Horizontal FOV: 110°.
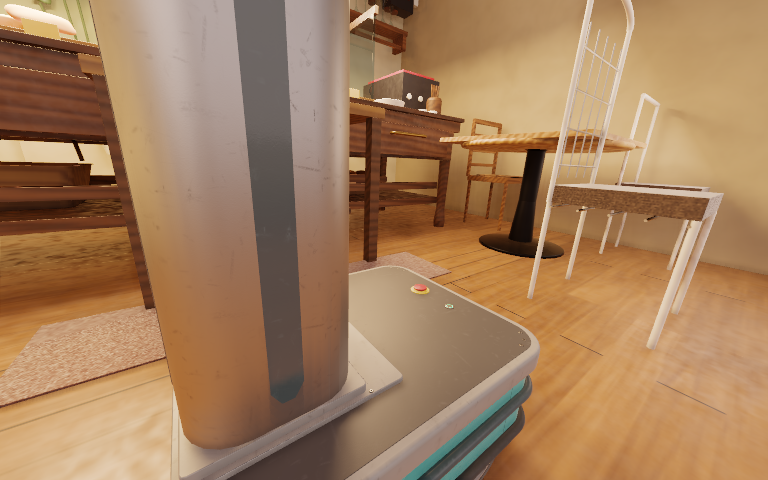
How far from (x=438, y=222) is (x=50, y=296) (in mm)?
2435

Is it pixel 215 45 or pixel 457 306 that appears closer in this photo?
pixel 215 45

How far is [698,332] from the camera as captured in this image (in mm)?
1044

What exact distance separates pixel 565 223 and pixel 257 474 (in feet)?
9.706

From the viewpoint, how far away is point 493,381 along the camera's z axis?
411mm

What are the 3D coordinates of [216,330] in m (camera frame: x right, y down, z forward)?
(-0.151, 0.082, 0.245)

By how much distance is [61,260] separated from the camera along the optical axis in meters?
1.468

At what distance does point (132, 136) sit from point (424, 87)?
2.566m

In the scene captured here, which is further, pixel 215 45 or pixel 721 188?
pixel 721 188

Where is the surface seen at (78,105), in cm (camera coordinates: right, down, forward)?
(-119.1, -52.5, 105.5)

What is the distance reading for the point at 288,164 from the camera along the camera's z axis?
24.2 centimetres

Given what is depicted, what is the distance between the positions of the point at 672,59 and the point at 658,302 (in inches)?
71.50

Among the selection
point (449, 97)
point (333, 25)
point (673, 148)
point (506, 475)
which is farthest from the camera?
point (449, 97)

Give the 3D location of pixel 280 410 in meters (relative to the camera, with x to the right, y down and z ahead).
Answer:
(-0.116, 0.191, 0.302)

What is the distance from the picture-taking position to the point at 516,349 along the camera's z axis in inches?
19.04

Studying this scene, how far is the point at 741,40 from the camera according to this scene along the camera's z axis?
1.652 m

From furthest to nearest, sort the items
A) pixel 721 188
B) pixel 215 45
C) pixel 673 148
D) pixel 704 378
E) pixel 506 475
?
pixel 673 148, pixel 721 188, pixel 704 378, pixel 506 475, pixel 215 45

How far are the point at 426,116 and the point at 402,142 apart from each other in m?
0.342

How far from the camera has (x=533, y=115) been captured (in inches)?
104.69

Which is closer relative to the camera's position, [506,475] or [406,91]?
[506,475]

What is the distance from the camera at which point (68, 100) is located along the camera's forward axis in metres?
1.038

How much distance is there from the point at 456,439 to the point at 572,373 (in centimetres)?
62.0

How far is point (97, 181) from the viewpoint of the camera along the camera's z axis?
5.952ft
